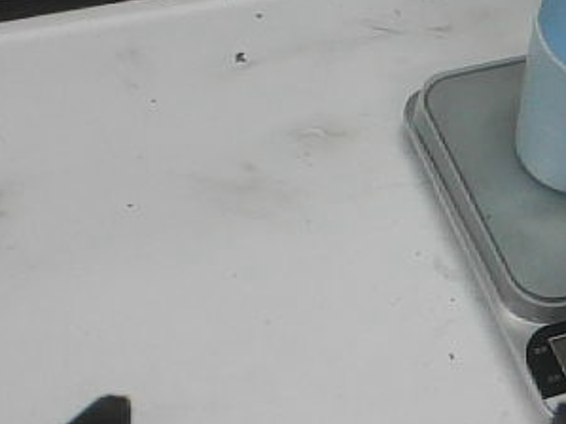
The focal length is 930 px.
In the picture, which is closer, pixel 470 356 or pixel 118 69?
pixel 470 356

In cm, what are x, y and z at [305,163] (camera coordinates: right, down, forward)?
(1.2, -2.5, 49.1)

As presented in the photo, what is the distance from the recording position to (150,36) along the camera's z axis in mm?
542

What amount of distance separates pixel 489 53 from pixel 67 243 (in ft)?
0.864

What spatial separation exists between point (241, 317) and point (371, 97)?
15.7 cm

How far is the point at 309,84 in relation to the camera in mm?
524

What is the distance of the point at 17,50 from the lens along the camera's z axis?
53.2cm

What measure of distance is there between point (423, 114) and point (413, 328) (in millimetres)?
110

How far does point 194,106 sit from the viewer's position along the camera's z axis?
513mm

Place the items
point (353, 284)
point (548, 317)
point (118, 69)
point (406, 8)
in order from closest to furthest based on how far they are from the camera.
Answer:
point (548, 317), point (353, 284), point (118, 69), point (406, 8)

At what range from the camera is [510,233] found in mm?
423

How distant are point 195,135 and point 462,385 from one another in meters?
0.194

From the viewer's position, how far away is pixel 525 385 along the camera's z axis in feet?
1.369

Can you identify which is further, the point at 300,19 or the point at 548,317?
the point at 300,19

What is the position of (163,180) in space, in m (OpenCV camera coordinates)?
(-0.061, -0.016, 0.482)

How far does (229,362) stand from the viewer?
42.3cm

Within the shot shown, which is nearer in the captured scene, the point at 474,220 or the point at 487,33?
the point at 474,220

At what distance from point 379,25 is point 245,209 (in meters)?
0.155

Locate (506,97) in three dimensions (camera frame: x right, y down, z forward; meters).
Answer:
(0.114, -0.058, 0.469)

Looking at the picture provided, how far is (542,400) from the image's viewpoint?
0.391m

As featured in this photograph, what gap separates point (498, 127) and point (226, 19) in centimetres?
18.2

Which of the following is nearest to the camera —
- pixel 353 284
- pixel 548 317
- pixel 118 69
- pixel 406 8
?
pixel 548 317

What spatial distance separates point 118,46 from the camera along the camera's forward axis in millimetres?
536
